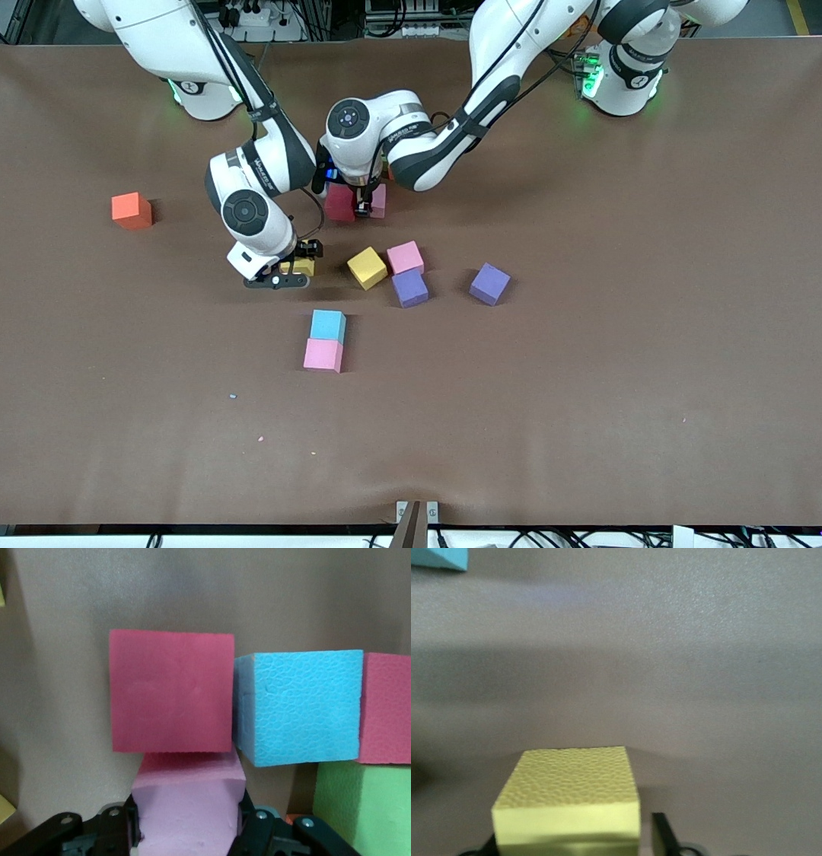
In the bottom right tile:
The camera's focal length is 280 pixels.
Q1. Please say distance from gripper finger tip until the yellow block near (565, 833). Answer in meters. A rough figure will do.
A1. Approximately 0.06m

